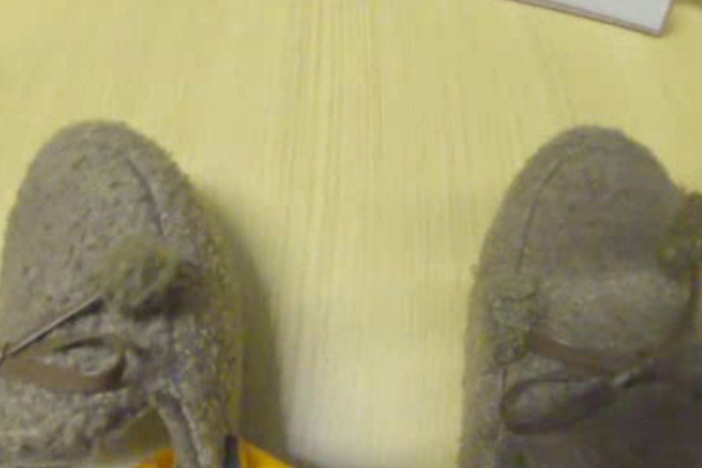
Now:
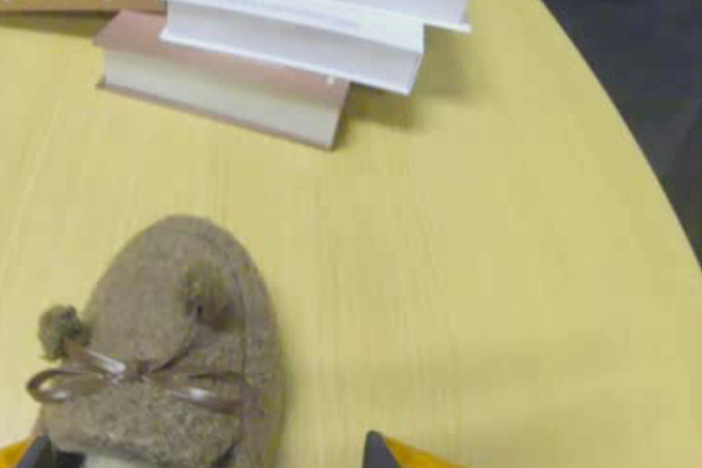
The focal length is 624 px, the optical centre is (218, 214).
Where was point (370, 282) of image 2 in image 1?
out of view
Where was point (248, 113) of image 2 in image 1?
out of view
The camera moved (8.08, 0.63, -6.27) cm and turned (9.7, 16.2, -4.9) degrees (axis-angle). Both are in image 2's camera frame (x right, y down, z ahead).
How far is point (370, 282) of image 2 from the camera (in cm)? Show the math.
Match in image 1: out of view, so can't triangulate
Estimated depth ≈ 31.4 cm
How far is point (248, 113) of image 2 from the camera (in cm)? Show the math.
Match in image 1: out of view, so can't triangulate
Estimated depth ≈ 38.3 cm
